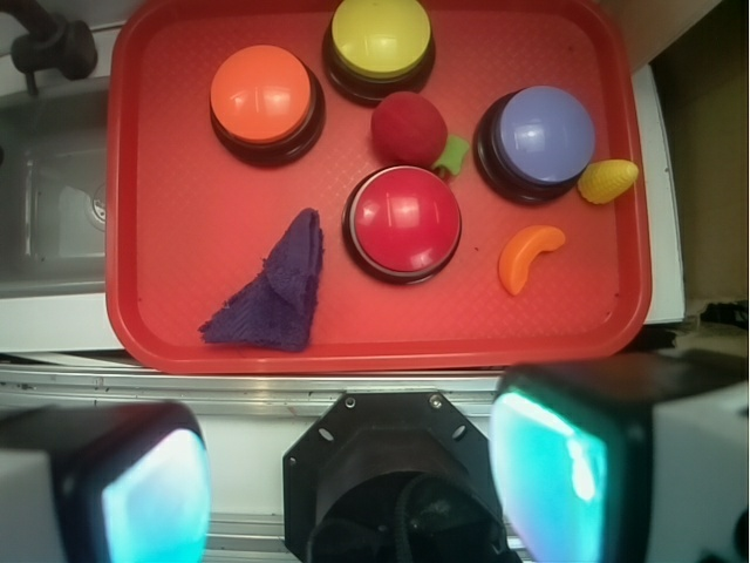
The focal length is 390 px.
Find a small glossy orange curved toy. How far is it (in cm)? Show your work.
Pixel: (537, 239)
Edge pixels: (500, 281), (550, 227)
Apparent span = sqrt((550 - 500)^2 + (281 - 227)^2) = 74 px
Physical span ≈ 5.4 cm
Distance from the camera = focal length * physical span / apparent span = 390 * 5.4 / 74 = 28.5 cm
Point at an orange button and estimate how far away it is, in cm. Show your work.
Pixel: (261, 85)
Edge pixels: (211, 94), (309, 94)
Apparent span = 309 - 211 = 98 px
Physical span ≈ 6.8 cm
Distance from the camera = focal length * physical span / apparent span = 390 * 6.8 / 98 = 27.1 cm
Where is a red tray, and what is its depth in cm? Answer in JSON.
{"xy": [196, 217], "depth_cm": 29.1}
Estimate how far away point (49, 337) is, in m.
0.286
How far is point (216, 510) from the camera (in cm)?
28.0
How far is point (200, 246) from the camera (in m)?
0.290
